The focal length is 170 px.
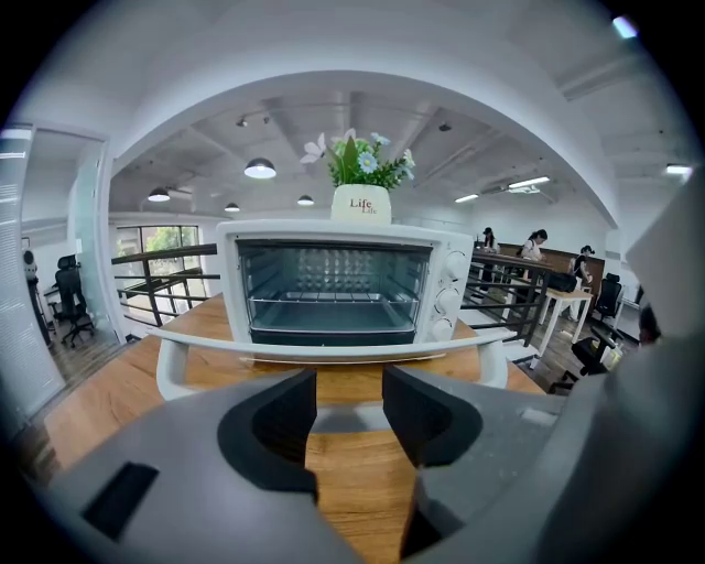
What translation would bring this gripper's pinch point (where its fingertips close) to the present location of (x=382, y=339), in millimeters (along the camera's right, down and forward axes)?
(53, 59, 199)

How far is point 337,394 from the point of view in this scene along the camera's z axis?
0.25 meters

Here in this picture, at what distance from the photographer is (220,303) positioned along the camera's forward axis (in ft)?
1.82

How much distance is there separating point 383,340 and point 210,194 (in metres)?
6.33

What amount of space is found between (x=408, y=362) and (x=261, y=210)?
245.35 inches

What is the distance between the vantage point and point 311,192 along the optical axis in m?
4.95

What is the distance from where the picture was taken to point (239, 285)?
24.6 centimetres

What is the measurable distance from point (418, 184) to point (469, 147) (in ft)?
7.11

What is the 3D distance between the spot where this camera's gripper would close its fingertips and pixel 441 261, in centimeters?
22.3

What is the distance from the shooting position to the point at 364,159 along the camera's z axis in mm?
245

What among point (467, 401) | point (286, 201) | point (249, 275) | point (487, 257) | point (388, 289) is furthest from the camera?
point (286, 201)

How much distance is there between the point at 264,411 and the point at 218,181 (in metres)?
6.07

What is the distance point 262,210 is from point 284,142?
8.435ft

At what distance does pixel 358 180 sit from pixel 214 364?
48.3cm

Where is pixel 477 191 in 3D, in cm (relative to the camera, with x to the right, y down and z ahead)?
(441.1, -319.7, 456.9)

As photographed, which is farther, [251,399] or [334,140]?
[334,140]

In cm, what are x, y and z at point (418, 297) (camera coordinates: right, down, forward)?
(12.5, 3.0, 30.0)

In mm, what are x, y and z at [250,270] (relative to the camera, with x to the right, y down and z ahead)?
(-183, -21, 274)

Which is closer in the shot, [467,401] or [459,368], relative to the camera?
[467,401]

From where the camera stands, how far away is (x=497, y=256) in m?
1.02

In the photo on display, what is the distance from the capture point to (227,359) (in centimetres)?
29.8

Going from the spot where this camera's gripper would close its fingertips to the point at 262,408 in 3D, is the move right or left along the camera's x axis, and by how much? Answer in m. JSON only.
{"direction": "left", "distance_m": 0.048}

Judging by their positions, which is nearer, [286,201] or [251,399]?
[251,399]

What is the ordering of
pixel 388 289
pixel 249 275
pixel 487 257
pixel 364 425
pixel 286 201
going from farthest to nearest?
pixel 286 201
pixel 487 257
pixel 388 289
pixel 249 275
pixel 364 425

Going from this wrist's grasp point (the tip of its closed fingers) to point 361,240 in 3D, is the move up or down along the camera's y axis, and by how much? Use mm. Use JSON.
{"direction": "up", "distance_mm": 115}

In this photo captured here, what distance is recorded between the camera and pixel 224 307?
1.720 ft

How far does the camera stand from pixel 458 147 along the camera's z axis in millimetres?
2903
